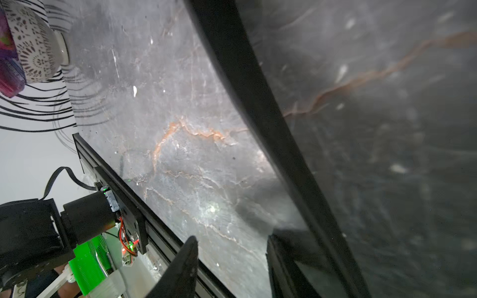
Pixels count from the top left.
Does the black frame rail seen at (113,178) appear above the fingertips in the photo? yes
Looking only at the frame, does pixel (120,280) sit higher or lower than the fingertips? lower
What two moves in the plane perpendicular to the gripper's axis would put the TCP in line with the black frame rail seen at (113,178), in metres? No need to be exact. 0.19m left, then 0.06m down
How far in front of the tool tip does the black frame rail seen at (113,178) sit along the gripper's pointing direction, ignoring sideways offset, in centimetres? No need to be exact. about 14cm
